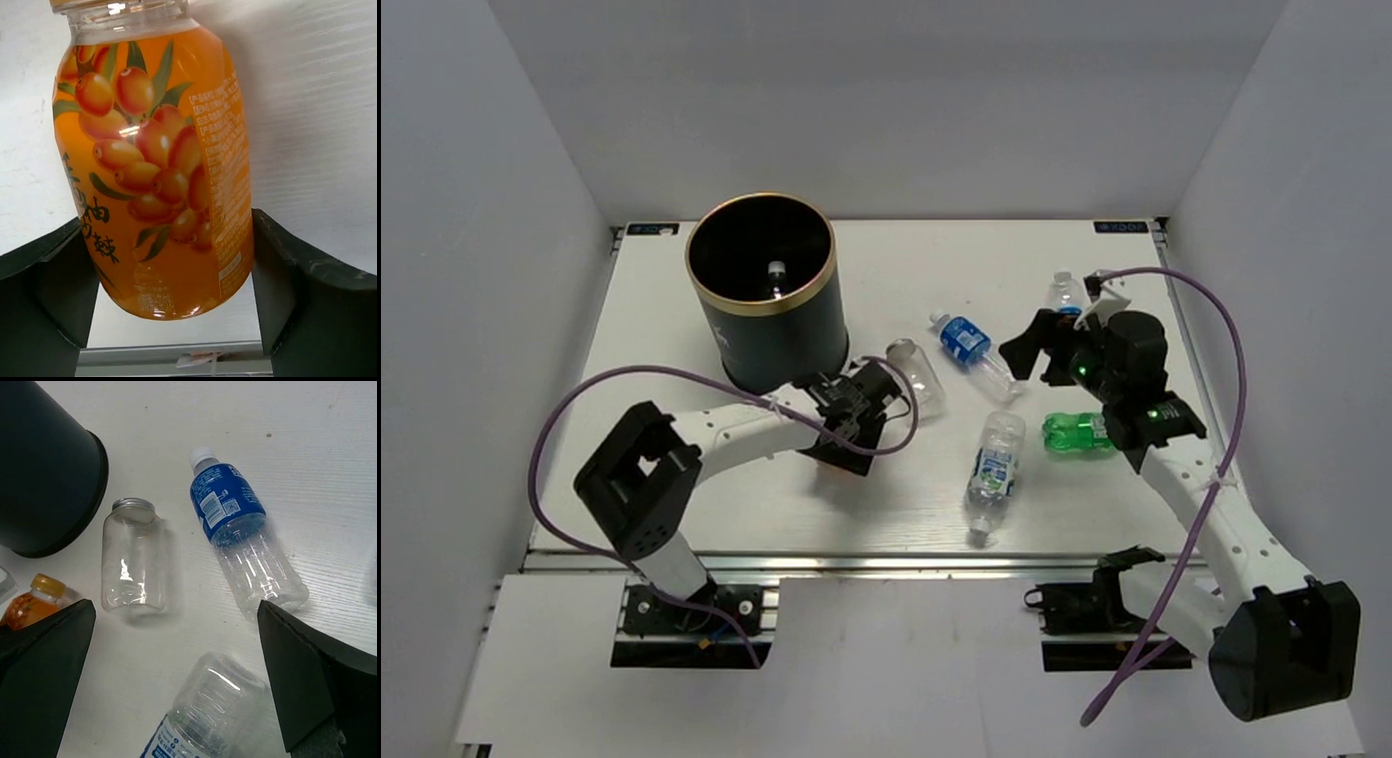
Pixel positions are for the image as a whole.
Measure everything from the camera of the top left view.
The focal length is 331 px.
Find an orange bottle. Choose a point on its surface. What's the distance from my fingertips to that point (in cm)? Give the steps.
Where the fingertips would meet: at (177, 216), depth ≈ 14.9 cm
Orange bottle: at (154, 167), depth ≈ 8.6 cm
Forward = object depth − fingertip depth = 8.6 − 14.9 = -6.3 cm
Right of the fingertips ≈ -0.4 cm
Down from the fingertips ≈ -2.0 cm
Distance = √(forward² + right² + down²) = √((-6.3)² + (-0.4)² + (-2.0)²) = 6.6 cm
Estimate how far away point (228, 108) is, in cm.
9.4
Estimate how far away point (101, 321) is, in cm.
24.5
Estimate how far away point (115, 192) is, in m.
0.09
